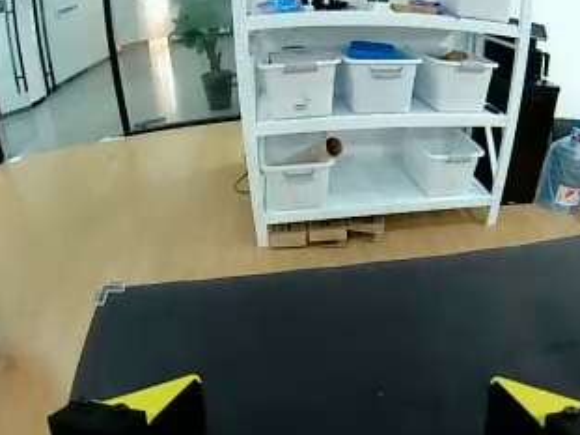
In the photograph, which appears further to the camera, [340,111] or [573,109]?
[573,109]

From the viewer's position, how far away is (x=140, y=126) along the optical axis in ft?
10.243

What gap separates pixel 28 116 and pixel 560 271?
4.150m

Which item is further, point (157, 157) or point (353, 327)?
point (157, 157)

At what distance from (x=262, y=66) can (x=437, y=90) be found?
69.1cm

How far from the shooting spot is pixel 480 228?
1.727 meters

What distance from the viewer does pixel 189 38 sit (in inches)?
108.53

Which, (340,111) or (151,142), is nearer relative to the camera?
(340,111)

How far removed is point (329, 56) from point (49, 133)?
3.026 metres

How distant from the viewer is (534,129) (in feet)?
5.378

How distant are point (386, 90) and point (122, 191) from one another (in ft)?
5.449

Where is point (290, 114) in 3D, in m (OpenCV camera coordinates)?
(-0.006, -0.386, 1.446)

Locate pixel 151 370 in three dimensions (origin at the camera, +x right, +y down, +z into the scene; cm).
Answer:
(-14.6, 15.3, 36.5)

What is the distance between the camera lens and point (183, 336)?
1.326 feet

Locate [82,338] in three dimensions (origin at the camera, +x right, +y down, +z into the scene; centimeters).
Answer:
(-80.2, 44.0, 129.6)

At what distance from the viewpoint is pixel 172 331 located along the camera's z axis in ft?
1.348

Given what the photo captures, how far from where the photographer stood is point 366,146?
6.326 ft

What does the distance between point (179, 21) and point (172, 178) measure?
4.289 feet

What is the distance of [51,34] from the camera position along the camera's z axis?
2726 mm

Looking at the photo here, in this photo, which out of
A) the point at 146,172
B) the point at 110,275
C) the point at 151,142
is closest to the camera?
the point at 110,275

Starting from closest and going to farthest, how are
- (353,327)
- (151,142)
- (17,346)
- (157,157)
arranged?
(353,327) → (17,346) → (157,157) → (151,142)

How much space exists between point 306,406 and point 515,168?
1.875m

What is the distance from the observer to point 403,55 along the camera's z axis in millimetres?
1426
